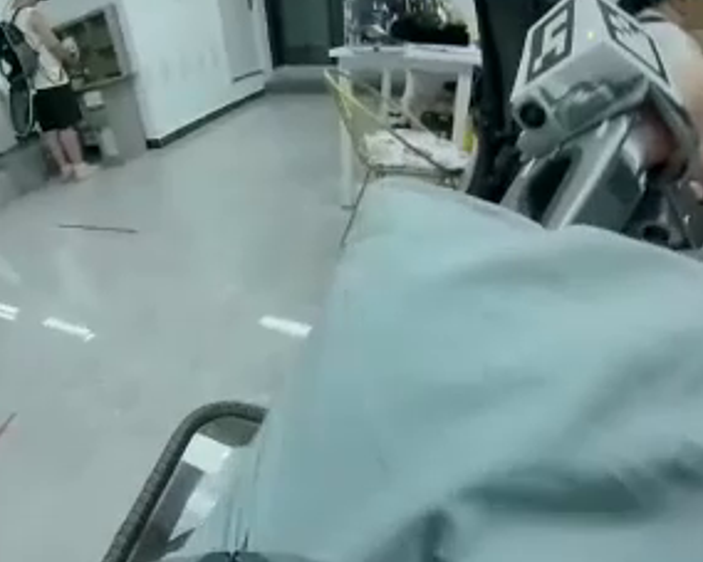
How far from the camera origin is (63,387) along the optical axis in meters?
1.001

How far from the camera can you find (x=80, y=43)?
2551mm

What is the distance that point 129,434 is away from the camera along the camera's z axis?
0.895 m

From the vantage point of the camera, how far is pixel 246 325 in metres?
1.300

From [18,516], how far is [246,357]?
878 mm

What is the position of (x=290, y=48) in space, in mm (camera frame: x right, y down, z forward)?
(-648, -3181, 4877)

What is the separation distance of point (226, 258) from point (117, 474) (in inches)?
42.27

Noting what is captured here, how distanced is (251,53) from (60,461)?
4.949 metres

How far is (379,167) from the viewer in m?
1.201

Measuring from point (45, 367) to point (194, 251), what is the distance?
0.873m

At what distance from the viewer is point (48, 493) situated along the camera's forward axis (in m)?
0.696

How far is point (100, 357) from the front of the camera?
1.128m

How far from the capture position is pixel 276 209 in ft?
6.688

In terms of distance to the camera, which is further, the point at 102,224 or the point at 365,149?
the point at 102,224

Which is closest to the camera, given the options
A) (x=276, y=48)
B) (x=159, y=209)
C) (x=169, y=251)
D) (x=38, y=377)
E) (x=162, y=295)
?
(x=38, y=377)

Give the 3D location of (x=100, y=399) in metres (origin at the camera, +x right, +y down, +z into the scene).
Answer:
(-0.805, 0.367, 0.980)

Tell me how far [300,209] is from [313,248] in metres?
0.415

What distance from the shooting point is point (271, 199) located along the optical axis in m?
2.151

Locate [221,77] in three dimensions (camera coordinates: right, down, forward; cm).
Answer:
(-128.9, -230.7, 387.9)

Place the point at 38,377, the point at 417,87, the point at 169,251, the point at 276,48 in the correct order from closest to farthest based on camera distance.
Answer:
the point at 38,377 < the point at 169,251 < the point at 417,87 < the point at 276,48

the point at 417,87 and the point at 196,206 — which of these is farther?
the point at 417,87

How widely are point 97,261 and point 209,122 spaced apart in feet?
8.697
